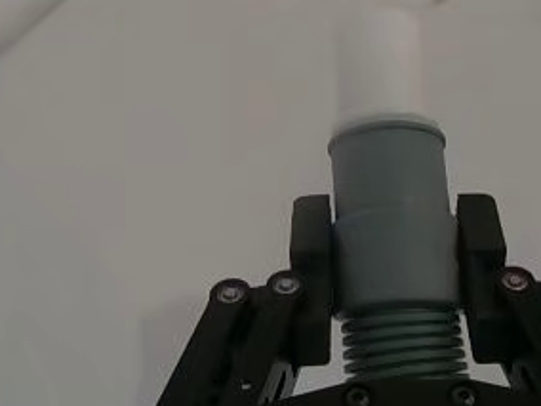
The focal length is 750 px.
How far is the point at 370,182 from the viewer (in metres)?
0.151

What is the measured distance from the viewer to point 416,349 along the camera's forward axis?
146mm

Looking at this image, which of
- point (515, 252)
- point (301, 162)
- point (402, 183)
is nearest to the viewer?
point (402, 183)

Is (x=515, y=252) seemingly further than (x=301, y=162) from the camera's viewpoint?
No

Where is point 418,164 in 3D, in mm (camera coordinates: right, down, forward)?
(30, -8, 152)

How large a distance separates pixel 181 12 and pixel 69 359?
6.69 inches

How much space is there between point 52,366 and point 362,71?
0.532 ft

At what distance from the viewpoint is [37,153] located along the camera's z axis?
325 mm

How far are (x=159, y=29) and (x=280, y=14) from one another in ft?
0.190

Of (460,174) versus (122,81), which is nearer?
(460,174)

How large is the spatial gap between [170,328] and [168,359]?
11 mm

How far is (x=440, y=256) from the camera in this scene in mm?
149

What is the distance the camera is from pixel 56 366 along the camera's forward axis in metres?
0.264

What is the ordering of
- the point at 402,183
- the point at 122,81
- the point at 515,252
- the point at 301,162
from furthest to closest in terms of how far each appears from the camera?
the point at 122,81
the point at 301,162
the point at 515,252
the point at 402,183

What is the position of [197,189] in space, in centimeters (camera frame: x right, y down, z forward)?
(-2.7, -0.6, 29.4)

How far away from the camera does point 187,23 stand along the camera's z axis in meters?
0.351

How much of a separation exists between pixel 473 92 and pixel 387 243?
6.37 inches

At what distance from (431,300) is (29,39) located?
0.287 metres

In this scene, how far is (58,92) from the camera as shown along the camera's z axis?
34.4 centimetres

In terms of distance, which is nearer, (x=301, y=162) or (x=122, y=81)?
(x=301, y=162)

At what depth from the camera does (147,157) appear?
0.309 m

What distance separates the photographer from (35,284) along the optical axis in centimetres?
28.6

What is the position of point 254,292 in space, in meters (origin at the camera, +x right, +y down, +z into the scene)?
(-0.003, 0.017, 0.153)
